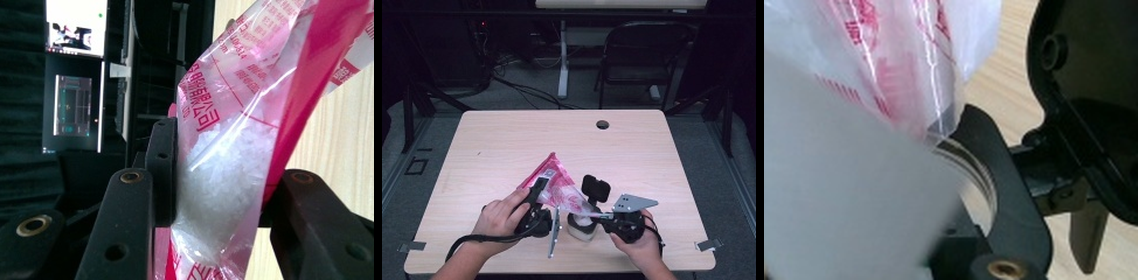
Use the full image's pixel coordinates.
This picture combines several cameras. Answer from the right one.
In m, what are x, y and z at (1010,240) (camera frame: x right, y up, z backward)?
(0.013, -0.023, -0.103)

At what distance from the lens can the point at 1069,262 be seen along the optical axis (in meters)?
0.202

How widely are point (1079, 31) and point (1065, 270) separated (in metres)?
0.111

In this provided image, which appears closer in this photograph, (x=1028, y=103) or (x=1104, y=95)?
(x=1104, y=95)

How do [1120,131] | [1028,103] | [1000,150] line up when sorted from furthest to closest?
[1028,103]
[1000,150]
[1120,131]

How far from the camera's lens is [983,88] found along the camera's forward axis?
0.288m

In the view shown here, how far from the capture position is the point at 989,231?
110 mm

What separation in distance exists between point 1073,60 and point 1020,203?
4.2cm

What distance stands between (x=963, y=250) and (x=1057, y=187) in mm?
48

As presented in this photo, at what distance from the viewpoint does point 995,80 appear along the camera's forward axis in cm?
29.4

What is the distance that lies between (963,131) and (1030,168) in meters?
0.023

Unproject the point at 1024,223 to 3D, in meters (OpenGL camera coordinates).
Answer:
(0.018, -0.022, -0.118)

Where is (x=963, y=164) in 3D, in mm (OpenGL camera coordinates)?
(3, -8, -139)

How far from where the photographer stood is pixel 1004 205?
0.122 meters

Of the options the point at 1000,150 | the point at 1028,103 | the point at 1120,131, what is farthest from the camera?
the point at 1028,103

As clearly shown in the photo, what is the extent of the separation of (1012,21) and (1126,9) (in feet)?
0.780

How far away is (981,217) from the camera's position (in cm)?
12.7

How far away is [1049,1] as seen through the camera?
0.446 ft

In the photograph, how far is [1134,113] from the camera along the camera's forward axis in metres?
0.108

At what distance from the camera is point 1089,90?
0.123 metres

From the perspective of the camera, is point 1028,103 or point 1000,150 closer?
point 1000,150

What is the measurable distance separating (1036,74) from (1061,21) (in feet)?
0.053

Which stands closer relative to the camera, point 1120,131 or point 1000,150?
point 1120,131
